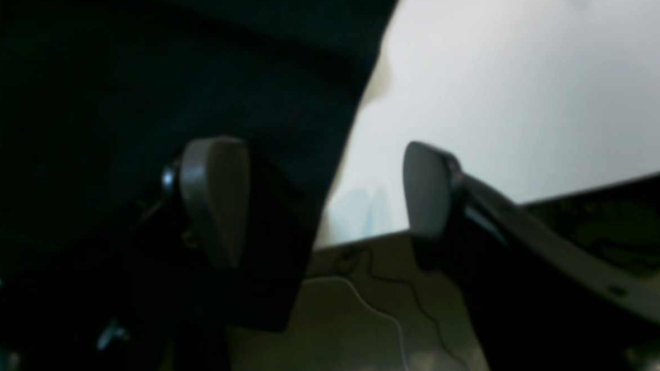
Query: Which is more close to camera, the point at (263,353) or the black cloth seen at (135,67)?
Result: Looks like the black cloth seen at (135,67).
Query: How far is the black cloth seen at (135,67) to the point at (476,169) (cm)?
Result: Somewhere around 14.3cm.
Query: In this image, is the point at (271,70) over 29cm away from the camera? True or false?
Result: False
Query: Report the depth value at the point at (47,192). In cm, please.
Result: The camera is 10.3cm from the point at (47,192).
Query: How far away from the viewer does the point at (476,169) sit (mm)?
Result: The point at (476,169) sits about 137mm away.
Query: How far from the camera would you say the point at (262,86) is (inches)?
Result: Estimated at 4.7in.
